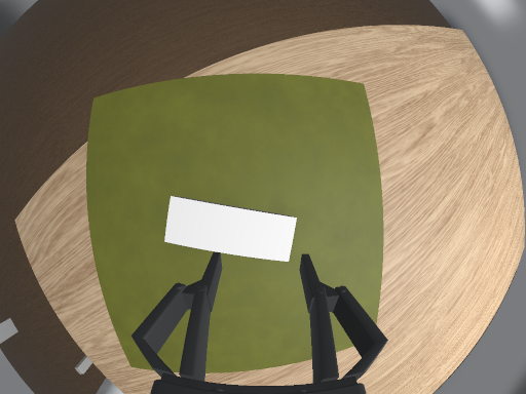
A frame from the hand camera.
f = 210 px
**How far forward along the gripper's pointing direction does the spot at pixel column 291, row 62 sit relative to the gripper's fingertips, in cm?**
19.0cm

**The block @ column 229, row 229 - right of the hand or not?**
no

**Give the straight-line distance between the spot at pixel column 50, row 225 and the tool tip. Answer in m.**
0.337m

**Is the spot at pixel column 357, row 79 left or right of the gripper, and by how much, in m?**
right by 0.153m

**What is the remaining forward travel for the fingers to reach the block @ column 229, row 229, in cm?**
5.4cm

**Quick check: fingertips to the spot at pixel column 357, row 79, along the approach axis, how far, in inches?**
7.9in

